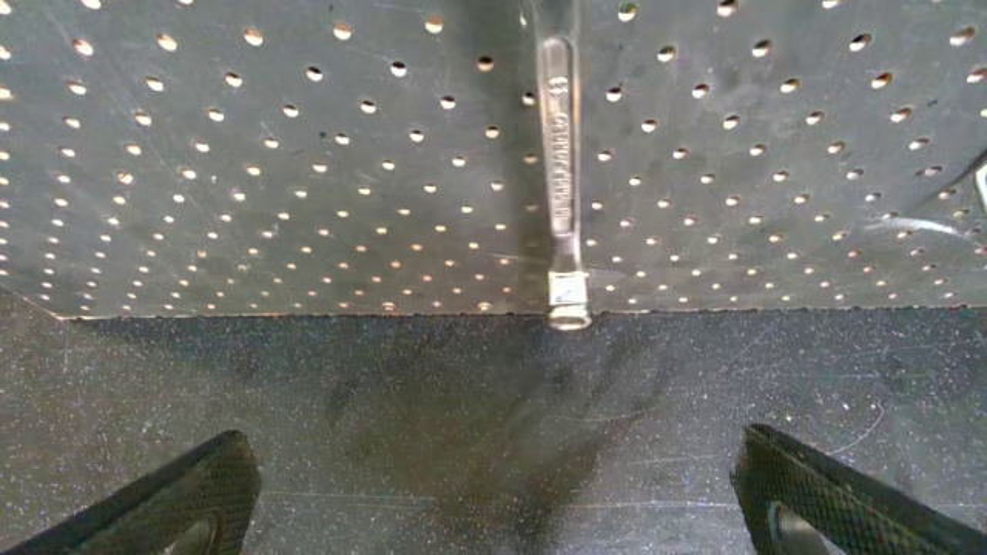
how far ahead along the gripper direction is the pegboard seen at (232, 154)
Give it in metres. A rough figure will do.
Estimated 0.11 metres.
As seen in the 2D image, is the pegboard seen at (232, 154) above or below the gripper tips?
The pegboard seen at (232, 154) appears above the gripper tips in the 2D image.
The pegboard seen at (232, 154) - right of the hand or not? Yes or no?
No.
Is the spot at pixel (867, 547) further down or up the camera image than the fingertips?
In the camera image, the spot at pixel (867, 547) appears further down.
